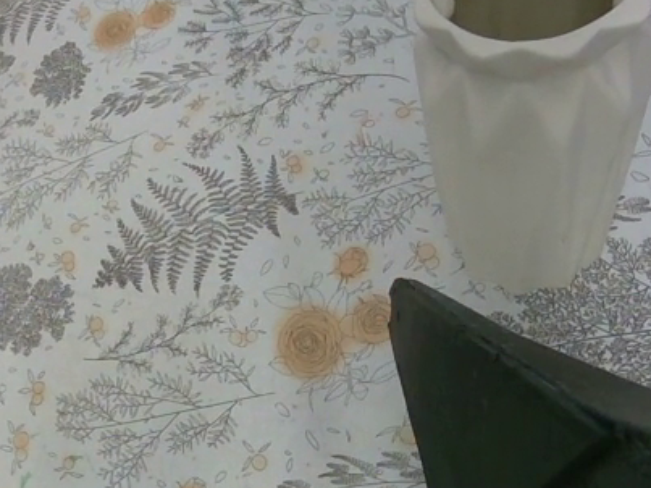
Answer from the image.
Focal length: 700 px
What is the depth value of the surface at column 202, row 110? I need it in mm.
Roughly 511 mm from the viewpoint.

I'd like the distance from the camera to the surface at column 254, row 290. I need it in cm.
The depth is 45.7 cm.

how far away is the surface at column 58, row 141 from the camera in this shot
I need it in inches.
21.1 in from the camera.

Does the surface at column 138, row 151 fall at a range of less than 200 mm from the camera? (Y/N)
N

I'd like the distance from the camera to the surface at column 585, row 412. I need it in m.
I'd estimate 0.085 m.

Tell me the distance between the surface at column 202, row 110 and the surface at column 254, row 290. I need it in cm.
Approximately 14.7 cm.

